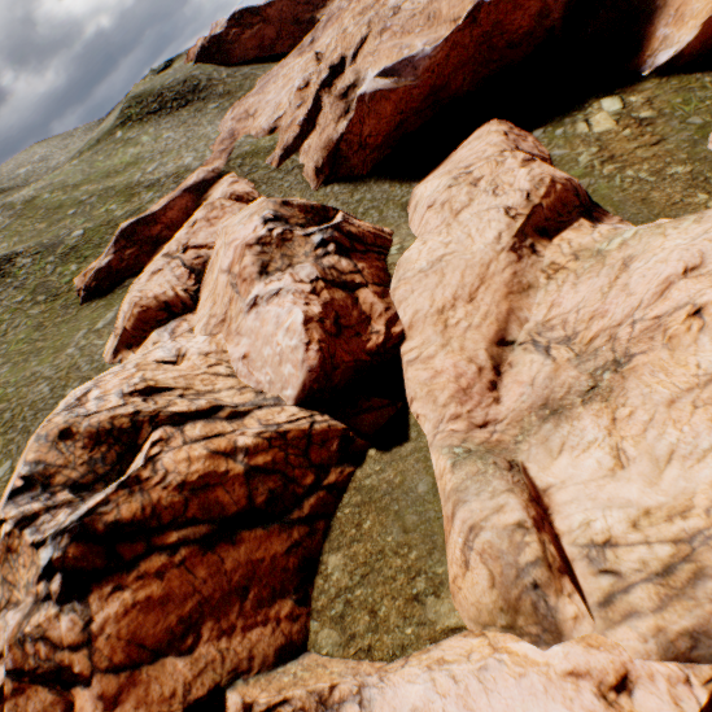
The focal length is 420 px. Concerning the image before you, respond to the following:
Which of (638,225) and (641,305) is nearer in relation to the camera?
(641,305)

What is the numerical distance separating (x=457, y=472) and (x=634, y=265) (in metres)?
10.5

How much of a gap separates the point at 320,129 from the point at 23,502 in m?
36.8

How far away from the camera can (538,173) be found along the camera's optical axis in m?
21.6

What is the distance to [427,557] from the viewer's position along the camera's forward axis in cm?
1521

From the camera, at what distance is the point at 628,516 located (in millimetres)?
12449

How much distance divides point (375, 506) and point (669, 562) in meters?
9.79

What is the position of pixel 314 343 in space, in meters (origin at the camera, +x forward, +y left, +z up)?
(18.82, 1.83, 0.59)

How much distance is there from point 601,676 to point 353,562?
333 inches

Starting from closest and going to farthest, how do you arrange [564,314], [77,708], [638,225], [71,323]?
[77,708] → [564,314] → [638,225] → [71,323]

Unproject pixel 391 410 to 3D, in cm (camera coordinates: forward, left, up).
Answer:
(1987, -172, -261)

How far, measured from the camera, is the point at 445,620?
45.6ft

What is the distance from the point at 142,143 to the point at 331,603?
61.0 m

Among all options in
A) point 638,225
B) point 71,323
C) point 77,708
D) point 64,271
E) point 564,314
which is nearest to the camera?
point 77,708

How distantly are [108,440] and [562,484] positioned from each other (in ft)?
57.0

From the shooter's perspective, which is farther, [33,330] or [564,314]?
[33,330]

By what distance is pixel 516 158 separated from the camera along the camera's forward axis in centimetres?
2371

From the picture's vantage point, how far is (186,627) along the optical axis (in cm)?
1399

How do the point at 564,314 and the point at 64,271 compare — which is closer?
the point at 564,314

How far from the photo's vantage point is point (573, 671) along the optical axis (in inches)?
411

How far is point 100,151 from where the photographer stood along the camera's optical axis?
2354 inches

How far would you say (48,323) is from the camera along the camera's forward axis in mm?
35163

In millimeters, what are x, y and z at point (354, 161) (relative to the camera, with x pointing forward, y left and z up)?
(34632, 39, 16312)
